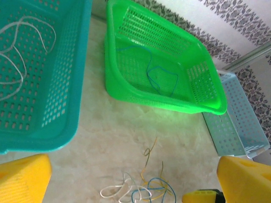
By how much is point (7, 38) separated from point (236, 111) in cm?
73.8

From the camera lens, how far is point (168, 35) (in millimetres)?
494

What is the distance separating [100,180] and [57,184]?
7.1 centimetres

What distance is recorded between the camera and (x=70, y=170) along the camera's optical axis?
27.0 centimetres

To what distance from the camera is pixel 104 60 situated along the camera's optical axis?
0.41m

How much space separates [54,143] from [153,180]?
246mm

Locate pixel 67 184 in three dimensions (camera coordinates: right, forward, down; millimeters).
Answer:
(-103, 259, 128)

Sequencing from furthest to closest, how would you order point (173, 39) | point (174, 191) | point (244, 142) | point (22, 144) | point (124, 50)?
point (244, 142), point (173, 39), point (124, 50), point (174, 191), point (22, 144)

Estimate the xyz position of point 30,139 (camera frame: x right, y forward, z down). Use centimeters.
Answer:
(-10.3, 16.6, 3.7)

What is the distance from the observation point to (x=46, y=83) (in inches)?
11.71

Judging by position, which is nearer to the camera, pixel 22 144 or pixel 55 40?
pixel 22 144

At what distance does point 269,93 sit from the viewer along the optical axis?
0.68 metres

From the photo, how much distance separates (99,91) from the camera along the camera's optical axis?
364 mm

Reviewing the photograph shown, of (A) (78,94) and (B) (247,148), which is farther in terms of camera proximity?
(B) (247,148)

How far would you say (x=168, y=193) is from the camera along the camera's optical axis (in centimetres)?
35.7

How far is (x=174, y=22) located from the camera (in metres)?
0.55

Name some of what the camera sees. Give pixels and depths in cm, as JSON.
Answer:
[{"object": "bright green perforated plastic basket", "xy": [139, 95], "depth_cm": 29.2}]

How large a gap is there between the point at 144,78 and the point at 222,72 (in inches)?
13.00
